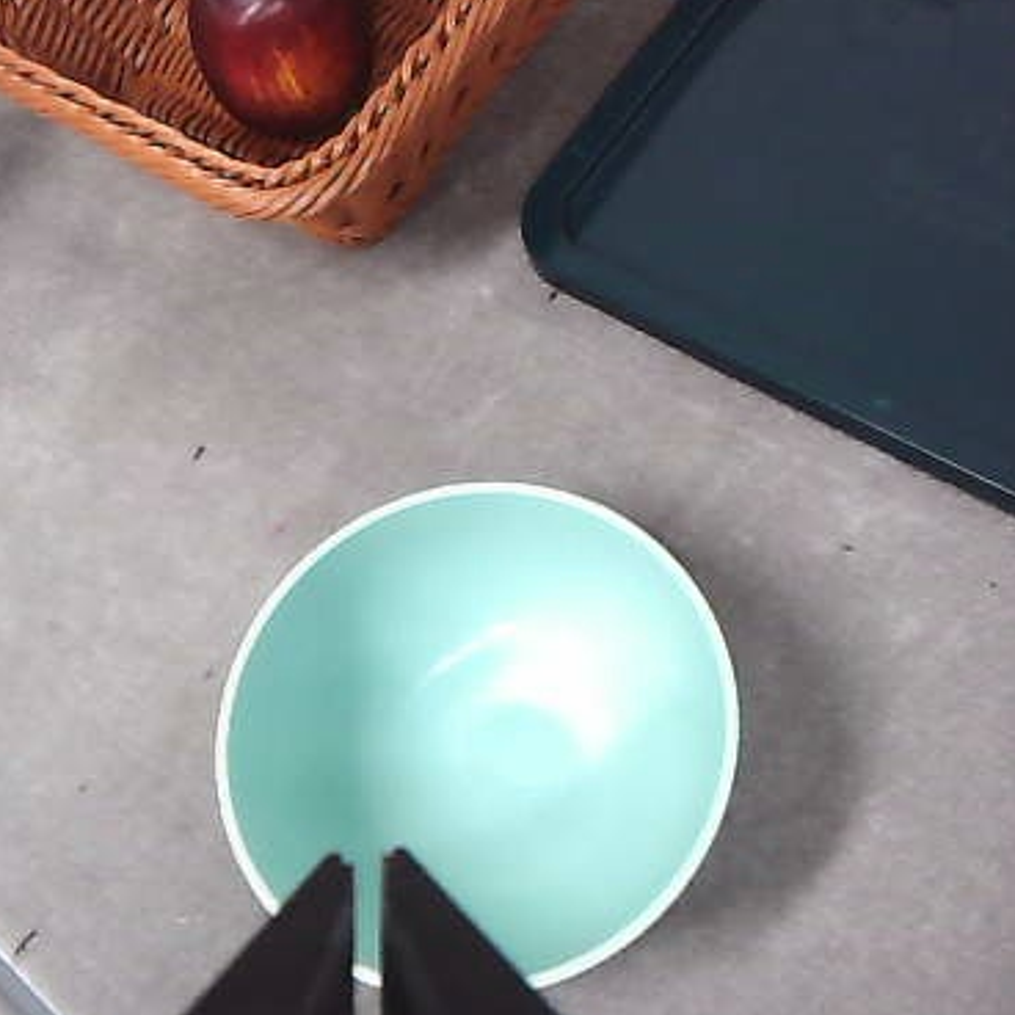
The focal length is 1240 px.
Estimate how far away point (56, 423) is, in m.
0.428
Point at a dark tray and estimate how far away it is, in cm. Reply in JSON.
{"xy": [900, 177], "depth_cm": 35.4}
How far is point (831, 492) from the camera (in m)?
0.330
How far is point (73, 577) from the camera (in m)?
0.401
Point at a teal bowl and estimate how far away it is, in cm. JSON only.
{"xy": [484, 682], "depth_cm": 34.2}
